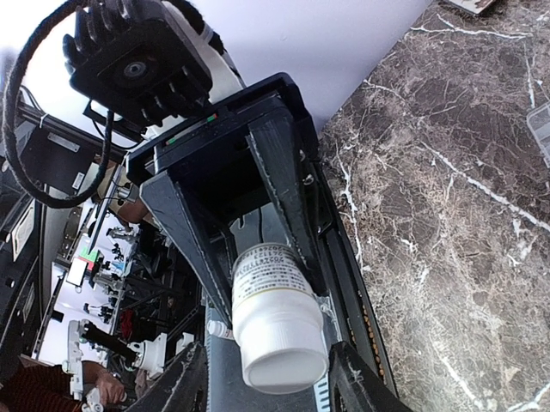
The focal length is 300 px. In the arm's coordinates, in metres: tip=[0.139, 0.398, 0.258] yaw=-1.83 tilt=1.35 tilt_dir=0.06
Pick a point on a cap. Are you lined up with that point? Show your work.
Cap: pixel (283, 361)
Spot straight below the gripper: (267, 356)
Offset right in the image ≈ 0.013 m
Offset up in the image ≈ -0.005 m
Image right, in the arm's axes = (cos(yaw), sin(yaw)) = (cos(-1.83), sin(-1.83)) = (-0.256, -0.967)
Image up, in the arm's axes = (-sin(yaw), cos(yaw)) = (0.967, -0.256)
Move = offset right × image right + offset up × image up = 0.013 × (-0.256, -0.967) + (-0.005) × (0.967, -0.256) = (-0.008, -0.011) m
Target = tip + move = (0.139, 0.398) + (-0.008, -0.011) = (0.131, 0.387) m
Length of the move = √((-0.008)² + (-0.011)²) = 0.014 m
Lined up (within 0.02 m)? 0.014 < 0.02, so yes
